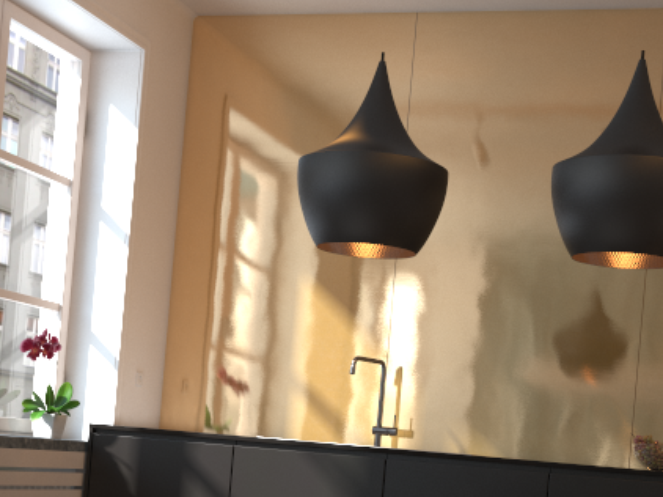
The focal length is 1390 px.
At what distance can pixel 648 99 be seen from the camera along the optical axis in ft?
11.9

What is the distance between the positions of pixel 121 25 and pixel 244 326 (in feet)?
4.53

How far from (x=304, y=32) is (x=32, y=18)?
4.17 ft

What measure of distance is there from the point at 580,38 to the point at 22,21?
2.28 metres

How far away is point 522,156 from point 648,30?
71 cm

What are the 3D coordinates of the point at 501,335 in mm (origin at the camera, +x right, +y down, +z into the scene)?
(723, 369, 5901)

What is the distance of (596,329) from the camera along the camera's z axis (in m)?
5.78

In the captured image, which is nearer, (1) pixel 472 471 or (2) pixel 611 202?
(2) pixel 611 202

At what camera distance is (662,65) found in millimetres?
5882

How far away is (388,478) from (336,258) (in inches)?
50.3

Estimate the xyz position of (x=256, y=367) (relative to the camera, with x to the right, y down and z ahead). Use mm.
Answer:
(-335, 531, 6230)

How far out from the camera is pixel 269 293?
6.27 m

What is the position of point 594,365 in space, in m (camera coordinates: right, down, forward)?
(1.09, 0.48, 5.76)

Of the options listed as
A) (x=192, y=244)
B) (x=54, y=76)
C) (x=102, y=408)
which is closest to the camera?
(x=102, y=408)

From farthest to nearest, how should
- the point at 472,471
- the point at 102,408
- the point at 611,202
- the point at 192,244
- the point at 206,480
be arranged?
1. the point at 192,244
2. the point at 102,408
3. the point at 206,480
4. the point at 472,471
5. the point at 611,202

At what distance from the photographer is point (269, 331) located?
6237 mm

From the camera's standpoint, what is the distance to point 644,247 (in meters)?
3.46

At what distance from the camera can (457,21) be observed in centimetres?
620

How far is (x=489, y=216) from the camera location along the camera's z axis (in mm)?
6004

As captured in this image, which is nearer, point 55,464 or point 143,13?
point 55,464

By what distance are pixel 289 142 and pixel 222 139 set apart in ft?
1.08

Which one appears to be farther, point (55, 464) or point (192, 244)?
point (192, 244)

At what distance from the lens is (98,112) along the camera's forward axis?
242 inches
